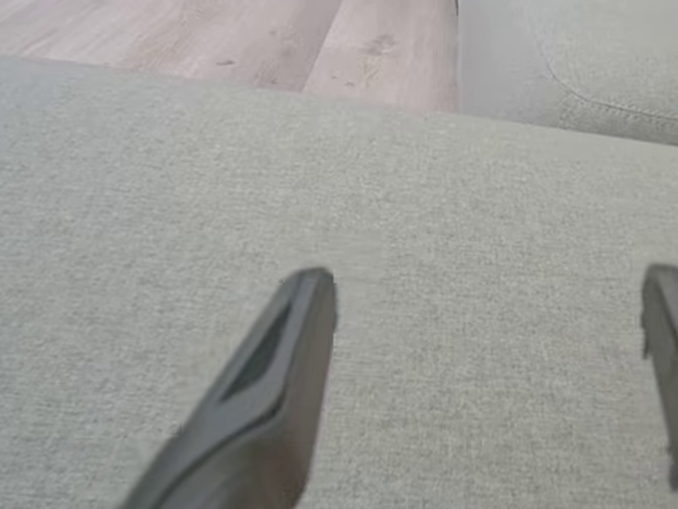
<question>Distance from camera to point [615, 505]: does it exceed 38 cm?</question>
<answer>No.</answer>
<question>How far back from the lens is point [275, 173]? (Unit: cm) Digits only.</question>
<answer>36.2</answer>
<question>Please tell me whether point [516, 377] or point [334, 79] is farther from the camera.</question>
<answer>point [334, 79]</answer>
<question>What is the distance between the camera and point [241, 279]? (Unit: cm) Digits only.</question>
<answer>29.3</answer>
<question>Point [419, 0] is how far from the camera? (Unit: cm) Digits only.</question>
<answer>187.4</answer>
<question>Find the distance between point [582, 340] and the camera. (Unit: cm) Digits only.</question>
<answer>27.2</answer>
